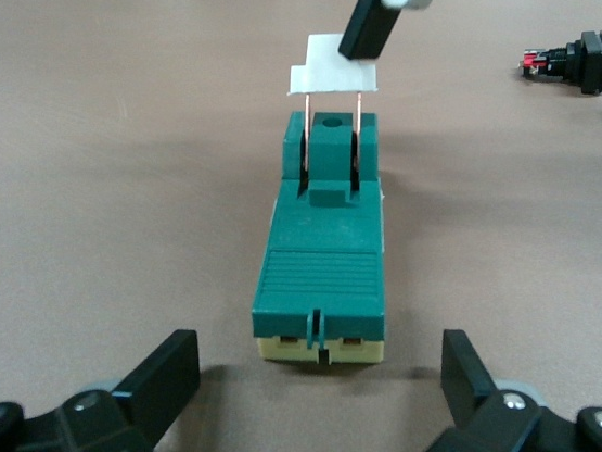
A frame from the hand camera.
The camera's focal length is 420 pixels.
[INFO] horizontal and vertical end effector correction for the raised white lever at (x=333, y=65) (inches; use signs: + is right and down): 0, -5
